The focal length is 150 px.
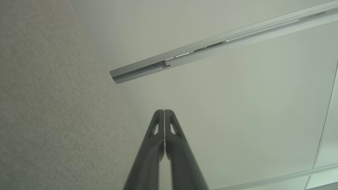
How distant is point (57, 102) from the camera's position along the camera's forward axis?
0.627 ft

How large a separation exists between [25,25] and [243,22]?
670mm

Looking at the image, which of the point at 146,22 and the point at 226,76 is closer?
the point at 146,22

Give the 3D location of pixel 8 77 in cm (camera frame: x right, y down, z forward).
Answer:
(-15.5, -1.7, 14.2)

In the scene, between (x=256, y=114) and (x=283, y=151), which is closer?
(x=256, y=114)

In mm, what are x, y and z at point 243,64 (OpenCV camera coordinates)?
(336, -137, 702)

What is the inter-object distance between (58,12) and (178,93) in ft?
1.86

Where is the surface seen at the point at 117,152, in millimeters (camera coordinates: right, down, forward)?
(-100, 111, 293)

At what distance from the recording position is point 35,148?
0.15 metres

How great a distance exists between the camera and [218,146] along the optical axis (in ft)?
3.03

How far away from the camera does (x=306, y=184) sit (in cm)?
117.1

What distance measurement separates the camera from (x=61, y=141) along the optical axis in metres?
0.18

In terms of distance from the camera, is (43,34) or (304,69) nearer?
(43,34)

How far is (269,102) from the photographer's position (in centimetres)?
79.8

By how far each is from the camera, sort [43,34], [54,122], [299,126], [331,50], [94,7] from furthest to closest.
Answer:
1. [299,126]
2. [331,50]
3. [94,7]
4. [43,34]
5. [54,122]

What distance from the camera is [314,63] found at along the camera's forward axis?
0.71 metres

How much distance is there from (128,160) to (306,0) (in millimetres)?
845

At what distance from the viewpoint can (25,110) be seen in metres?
0.15

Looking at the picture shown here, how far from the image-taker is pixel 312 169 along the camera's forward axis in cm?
108.1

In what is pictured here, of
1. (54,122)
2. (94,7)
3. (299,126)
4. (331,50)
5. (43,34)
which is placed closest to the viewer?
(54,122)

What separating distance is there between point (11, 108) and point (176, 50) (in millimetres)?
586

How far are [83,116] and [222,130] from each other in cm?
79.1

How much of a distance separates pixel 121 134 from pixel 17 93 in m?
0.22
